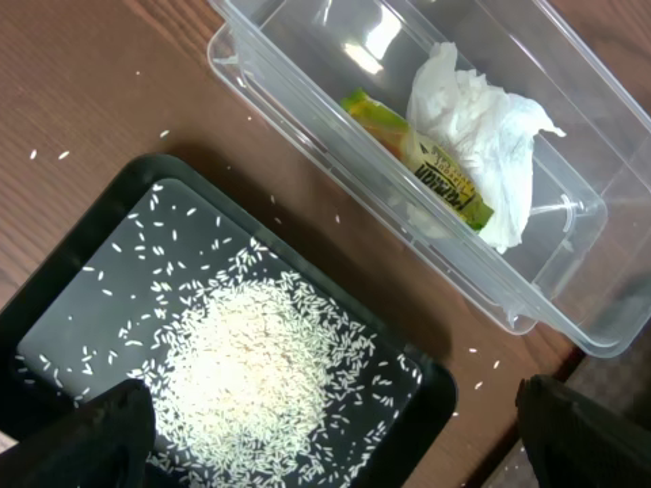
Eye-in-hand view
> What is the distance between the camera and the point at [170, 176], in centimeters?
30.5
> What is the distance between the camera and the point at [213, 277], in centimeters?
31.2
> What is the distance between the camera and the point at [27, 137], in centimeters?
29.3
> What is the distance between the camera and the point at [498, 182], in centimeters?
32.0
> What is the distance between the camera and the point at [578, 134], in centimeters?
30.8
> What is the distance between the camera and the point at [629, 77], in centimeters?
38.3
